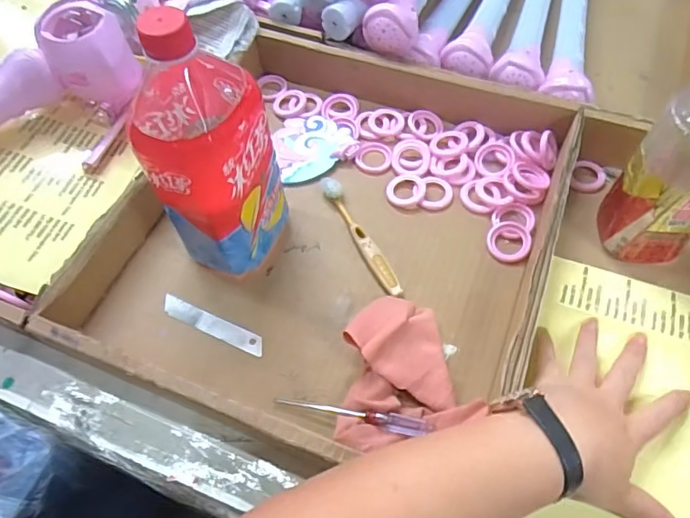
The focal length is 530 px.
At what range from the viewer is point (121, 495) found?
1.580 feet

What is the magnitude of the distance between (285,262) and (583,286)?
0.839 feet

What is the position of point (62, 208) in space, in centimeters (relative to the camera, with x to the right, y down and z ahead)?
(-25.1, -4.5, 46.9)

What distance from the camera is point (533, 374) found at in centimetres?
38.3

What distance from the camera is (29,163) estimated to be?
0.49m

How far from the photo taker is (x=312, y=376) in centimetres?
41.6

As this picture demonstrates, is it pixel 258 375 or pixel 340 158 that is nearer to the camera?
pixel 258 375

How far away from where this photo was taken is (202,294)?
1.515 ft

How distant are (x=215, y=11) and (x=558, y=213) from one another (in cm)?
40.4

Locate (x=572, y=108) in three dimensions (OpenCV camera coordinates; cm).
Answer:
(21.1, -13.9, 49.0)

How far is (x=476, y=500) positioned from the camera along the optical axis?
279mm

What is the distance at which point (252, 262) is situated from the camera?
447 millimetres

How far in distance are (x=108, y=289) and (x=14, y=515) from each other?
0.18m

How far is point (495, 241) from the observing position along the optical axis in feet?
1.55

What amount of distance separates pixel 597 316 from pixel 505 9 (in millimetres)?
376

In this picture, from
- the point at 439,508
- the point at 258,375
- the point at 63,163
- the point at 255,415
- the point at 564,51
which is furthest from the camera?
the point at 564,51

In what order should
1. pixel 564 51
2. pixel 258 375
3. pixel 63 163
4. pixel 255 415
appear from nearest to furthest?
pixel 255 415, pixel 258 375, pixel 63 163, pixel 564 51

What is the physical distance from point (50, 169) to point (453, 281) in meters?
0.38

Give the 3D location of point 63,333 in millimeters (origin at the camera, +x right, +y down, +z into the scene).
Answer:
(-204, 54, 383)

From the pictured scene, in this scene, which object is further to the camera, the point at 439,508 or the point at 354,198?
the point at 354,198

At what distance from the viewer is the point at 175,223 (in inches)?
16.48

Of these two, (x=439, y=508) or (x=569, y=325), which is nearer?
(x=439, y=508)

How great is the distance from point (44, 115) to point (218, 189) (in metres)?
0.28
